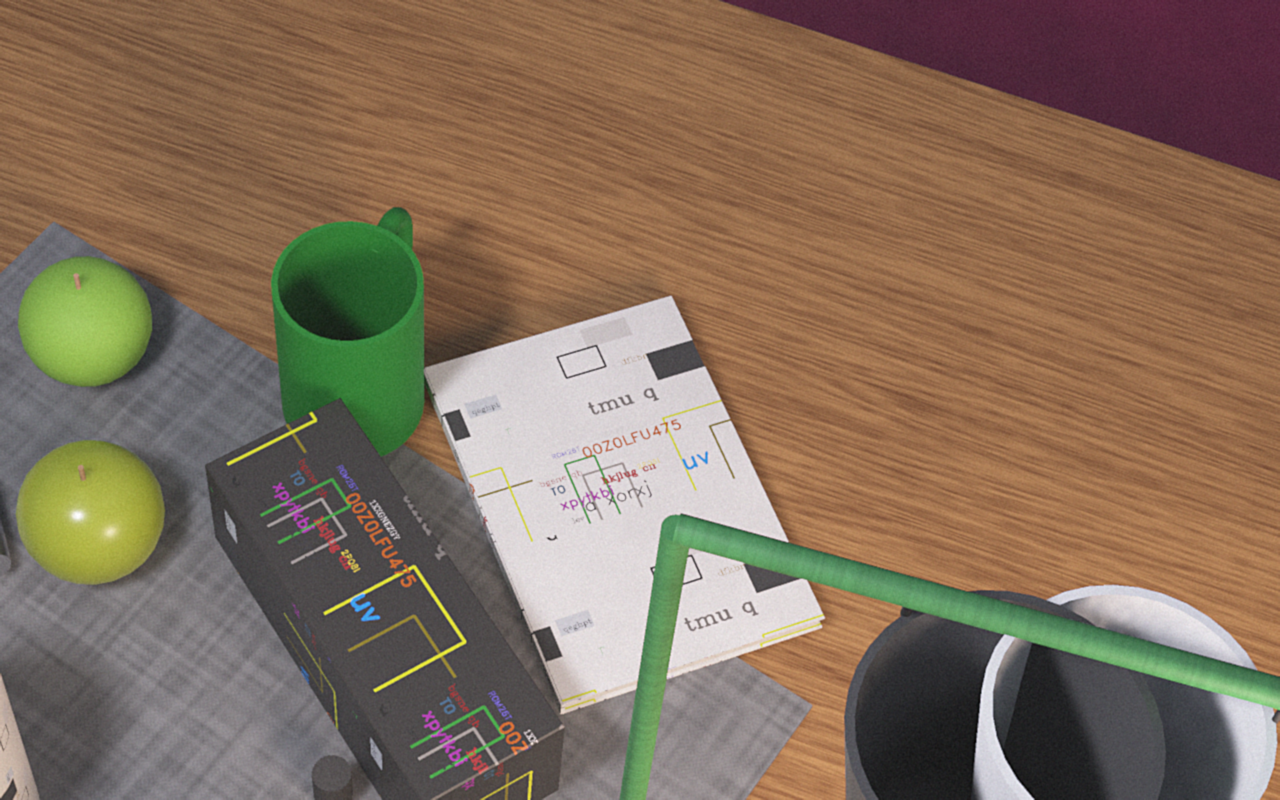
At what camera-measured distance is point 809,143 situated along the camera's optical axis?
1.410m

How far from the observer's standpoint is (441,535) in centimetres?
126.6

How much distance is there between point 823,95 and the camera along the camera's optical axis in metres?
1.428

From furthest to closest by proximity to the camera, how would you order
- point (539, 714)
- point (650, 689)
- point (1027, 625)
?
point (539, 714)
point (650, 689)
point (1027, 625)

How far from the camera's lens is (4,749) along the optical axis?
108.4cm

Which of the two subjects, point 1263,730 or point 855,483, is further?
point 855,483

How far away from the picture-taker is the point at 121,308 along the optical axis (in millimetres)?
1260

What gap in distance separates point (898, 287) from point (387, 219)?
0.280m

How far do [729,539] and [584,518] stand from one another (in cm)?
51.7

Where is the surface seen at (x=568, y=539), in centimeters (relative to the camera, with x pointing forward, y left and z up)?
(125.8, 3.4, -6.7)

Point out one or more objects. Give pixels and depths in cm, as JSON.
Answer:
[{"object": "cap", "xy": [332, 779], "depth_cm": 117.1}, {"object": "box", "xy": [381, 617], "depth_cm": 116.2}]

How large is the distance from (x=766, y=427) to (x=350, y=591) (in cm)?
25.2

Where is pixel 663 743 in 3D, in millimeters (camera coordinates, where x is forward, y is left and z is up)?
(1216, -11, -159)

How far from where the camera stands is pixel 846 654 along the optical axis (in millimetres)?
1250

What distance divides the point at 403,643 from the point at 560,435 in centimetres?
17.2

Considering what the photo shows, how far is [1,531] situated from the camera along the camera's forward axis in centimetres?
123.2

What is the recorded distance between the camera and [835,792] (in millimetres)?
1212

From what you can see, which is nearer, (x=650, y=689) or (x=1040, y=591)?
(x=650, y=689)
